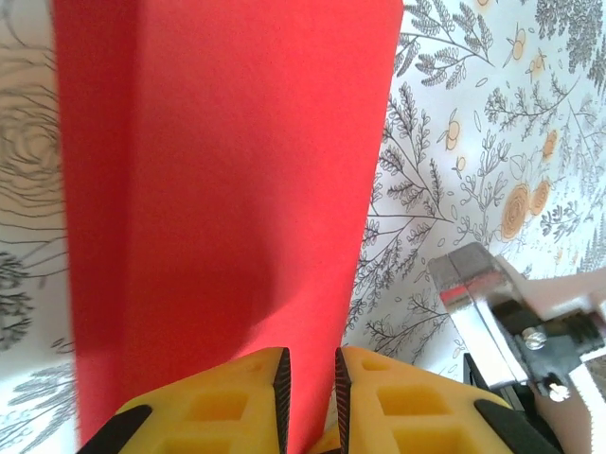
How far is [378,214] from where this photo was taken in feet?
0.510

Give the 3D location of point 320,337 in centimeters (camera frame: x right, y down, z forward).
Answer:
(0.6, 4.4, 14.8)

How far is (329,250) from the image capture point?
13.8 centimetres

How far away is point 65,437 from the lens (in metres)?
0.097

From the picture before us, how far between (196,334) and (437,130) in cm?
13.3

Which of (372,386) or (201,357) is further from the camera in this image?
(201,357)

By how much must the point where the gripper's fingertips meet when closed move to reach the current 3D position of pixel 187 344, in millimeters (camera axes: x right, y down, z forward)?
(-38, 1, 18)

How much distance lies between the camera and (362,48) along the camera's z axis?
0.403 feet

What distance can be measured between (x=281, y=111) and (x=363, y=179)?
0.047 metres

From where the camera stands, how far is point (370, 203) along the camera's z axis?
0.493ft

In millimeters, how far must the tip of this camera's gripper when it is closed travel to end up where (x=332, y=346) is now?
64

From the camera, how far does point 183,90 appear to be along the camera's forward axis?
91mm

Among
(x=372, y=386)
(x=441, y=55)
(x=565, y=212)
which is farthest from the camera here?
(x=565, y=212)

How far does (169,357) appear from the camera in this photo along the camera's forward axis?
0.356ft

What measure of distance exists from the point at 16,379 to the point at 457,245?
0.649 feet

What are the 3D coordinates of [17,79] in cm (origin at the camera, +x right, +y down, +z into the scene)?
(-5.7, -2.9, 7.3)

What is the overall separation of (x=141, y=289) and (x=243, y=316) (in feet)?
0.116

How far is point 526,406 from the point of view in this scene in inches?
5.72

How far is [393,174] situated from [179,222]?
92 mm

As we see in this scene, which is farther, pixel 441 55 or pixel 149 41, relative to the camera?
pixel 441 55

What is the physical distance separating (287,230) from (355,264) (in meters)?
0.042

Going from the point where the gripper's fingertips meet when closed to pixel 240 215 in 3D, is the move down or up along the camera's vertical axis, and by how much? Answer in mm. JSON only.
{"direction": "up", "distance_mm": 38}

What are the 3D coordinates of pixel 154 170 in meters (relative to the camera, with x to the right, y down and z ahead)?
(-0.038, -0.014, 0.092)

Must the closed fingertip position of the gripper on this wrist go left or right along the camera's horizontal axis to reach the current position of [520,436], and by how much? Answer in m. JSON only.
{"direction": "right", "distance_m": 0.030}

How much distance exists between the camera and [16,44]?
0.234 feet

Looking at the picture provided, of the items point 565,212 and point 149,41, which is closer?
point 149,41

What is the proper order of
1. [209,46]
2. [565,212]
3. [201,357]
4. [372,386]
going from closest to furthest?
1. [372,386]
2. [209,46]
3. [201,357]
4. [565,212]
